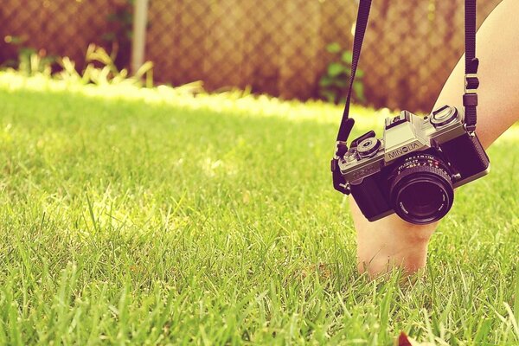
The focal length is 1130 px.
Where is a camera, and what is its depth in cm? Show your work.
Position in the image: (411, 166)
Edges: (336, 189), (480, 144)
Apparent size = √((480 - 336)² + (189 - 144)²) = 151 px
Real size ≈ 13.4 cm
Distance = focal length · real size / apparent size = 1130 · 13.4 / 151 = 100.3 cm
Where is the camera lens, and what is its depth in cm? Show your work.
Position in the image: (421, 189)
Edges: (420, 223), (422, 153)
Apparent size = √((422 - 420)² + (223 - 153)²) = 70 px
Real size ≈ 6.2 cm
Distance = focal length · real size / apparent size = 1130 · 6.2 / 70 = 100.1 cm
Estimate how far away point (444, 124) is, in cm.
100.4
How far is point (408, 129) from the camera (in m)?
1.014
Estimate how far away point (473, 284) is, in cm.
104.6
